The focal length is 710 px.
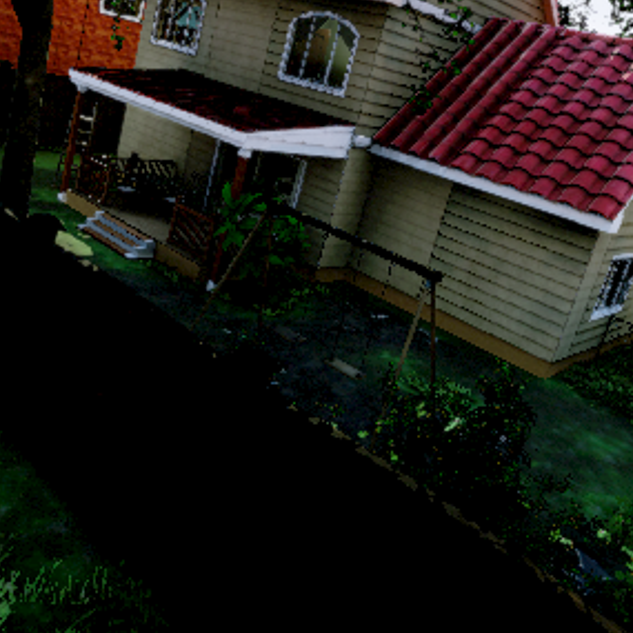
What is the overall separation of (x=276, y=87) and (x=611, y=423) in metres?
9.72

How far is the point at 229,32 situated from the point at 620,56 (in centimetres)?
879

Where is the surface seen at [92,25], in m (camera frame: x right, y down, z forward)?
(-8.74, -11.39, 25.91)

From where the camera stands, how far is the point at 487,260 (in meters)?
14.4

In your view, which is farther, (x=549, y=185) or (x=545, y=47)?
(x=545, y=47)

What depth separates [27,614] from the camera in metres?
5.81

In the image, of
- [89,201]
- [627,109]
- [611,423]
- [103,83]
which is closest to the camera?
[611,423]

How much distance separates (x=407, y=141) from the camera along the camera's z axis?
48.5 feet

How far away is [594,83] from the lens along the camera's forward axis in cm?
1431

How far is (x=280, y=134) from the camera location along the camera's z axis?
13075 millimetres

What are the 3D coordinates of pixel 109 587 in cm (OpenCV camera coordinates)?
(-174, 220, 613)

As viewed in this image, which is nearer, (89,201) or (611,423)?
(611,423)

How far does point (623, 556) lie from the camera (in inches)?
350

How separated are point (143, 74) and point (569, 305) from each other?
10.8 meters

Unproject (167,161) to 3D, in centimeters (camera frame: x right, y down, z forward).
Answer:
(-395, -418, 1813)

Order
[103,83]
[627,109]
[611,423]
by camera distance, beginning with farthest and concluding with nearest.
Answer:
[103,83], [627,109], [611,423]

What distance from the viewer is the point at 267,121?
13451 mm

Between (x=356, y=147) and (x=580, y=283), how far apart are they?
5206 millimetres

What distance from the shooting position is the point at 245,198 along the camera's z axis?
12.6 m

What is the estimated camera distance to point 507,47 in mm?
15745

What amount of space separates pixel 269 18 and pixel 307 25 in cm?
103

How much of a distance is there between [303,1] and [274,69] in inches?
65.2

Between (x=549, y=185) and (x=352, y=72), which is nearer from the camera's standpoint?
(x=549, y=185)
